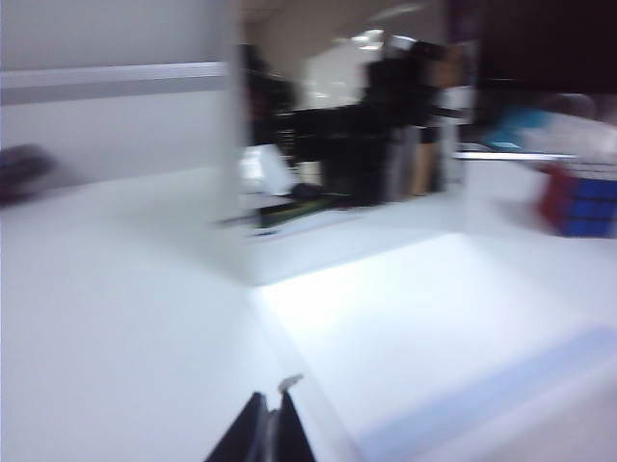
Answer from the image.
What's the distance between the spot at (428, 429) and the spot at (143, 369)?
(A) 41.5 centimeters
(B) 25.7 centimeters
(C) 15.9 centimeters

(C) 15.9 centimeters

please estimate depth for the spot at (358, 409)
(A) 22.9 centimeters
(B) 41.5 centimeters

(A) 22.9 centimeters

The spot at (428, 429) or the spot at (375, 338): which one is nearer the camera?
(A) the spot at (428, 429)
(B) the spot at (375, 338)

(A) the spot at (428, 429)

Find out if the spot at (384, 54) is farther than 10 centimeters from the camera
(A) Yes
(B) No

(A) Yes

